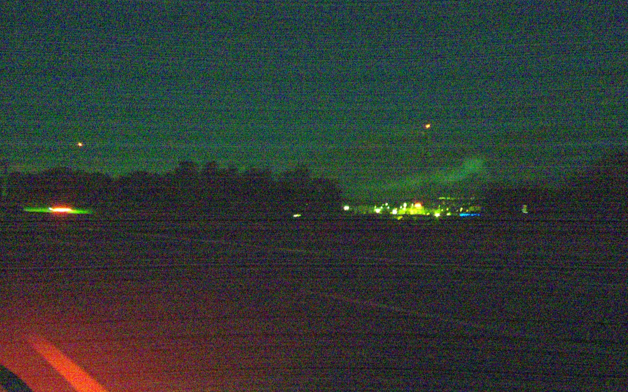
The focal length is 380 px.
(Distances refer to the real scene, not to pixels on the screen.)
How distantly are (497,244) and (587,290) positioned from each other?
3.29 m

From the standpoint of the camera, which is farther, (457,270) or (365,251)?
(365,251)

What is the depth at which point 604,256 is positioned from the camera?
8.27m

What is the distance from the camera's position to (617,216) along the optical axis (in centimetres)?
2507

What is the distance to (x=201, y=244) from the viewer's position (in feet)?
53.6

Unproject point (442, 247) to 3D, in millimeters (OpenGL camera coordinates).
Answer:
(3660, -1422, -10863)

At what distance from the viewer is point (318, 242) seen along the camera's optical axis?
14.1 meters

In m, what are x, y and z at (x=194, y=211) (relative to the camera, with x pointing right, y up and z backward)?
(-19.04, -2.44, -62.16)

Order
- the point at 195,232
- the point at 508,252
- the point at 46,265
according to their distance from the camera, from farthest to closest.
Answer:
the point at 195,232, the point at 46,265, the point at 508,252

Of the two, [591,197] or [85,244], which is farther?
[591,197]

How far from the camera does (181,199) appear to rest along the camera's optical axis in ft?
230

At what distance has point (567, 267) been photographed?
28.3ft

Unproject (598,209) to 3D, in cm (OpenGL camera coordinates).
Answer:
(1934, -86, -2556)

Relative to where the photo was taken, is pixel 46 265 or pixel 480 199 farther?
pixel 480 199

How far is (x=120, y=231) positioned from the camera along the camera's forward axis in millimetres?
26463

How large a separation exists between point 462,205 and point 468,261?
113 ft

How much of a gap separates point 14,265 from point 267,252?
23.0 feet

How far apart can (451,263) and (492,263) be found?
3.32ft

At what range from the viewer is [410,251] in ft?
37.6

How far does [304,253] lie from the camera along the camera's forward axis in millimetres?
12489

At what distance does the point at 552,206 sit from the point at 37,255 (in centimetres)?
3440

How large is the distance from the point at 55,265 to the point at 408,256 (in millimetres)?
9889

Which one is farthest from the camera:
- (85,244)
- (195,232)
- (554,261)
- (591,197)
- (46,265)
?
(591,197)
